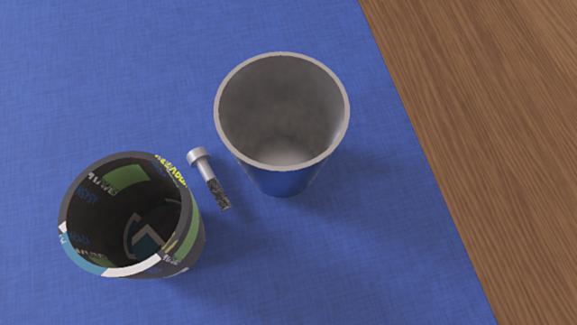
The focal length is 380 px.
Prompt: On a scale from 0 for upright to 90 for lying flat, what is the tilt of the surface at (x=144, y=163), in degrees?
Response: 2

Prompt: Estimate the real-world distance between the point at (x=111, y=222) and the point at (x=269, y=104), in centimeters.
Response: 14.6

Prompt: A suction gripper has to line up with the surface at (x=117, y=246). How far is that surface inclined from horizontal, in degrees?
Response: 84

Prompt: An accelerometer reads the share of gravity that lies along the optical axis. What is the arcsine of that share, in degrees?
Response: 68

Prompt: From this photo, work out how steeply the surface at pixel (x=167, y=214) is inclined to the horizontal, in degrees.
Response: 0

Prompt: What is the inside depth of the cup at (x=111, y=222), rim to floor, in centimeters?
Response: 8.6

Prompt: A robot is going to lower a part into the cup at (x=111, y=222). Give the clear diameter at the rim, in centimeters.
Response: 6.7

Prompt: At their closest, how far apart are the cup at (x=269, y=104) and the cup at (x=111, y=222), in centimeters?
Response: 3.3

